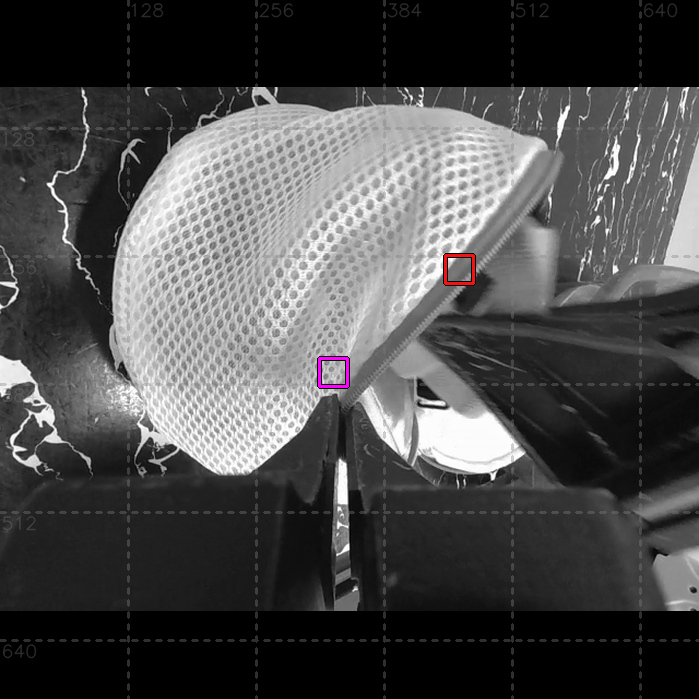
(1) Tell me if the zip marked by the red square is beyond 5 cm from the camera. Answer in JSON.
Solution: {"answer": true}
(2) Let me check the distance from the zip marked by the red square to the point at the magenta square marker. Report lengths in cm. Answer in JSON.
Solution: {"answer_cm": 5.3}
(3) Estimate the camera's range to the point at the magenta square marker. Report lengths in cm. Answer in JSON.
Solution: {"answer_cm": 14.2}
